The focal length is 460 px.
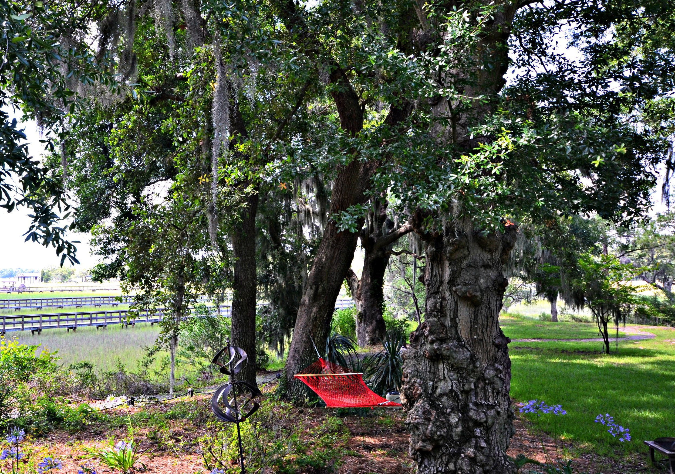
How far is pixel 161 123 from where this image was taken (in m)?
7.26

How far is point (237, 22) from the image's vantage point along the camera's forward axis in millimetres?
4066

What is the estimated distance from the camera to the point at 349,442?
448 centimetres

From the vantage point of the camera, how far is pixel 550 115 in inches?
138

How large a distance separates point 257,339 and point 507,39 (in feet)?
25.5

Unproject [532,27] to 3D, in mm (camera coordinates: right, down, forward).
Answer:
(1994, -2147, 4734)

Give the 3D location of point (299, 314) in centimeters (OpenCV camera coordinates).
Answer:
(-52, 105, 627)

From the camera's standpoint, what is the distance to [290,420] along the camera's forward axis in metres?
4.68

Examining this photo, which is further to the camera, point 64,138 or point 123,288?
point 123,288

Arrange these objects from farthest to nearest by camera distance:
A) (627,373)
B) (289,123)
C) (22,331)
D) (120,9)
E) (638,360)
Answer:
(22,331) → (638,360) → (627,373) → (289,123) → (120,9)

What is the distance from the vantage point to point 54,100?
3.91 meters

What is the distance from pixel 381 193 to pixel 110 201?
23.3 feet

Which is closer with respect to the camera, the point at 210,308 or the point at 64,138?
the point at 64,138

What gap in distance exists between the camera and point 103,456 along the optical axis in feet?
11.5

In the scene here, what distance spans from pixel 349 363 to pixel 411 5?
16.4ft

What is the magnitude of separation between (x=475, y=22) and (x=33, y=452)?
4.98 metres

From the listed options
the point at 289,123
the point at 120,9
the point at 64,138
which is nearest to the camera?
the point at 64,138

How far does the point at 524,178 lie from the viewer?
118 inches

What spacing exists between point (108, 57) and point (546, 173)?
3.10 m

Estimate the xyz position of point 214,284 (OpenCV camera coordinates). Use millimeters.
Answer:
(-1639, 633, 6156)

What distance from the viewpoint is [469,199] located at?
2.86 m

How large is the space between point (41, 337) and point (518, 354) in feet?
45.3

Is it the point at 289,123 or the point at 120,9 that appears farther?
the point at 289,123
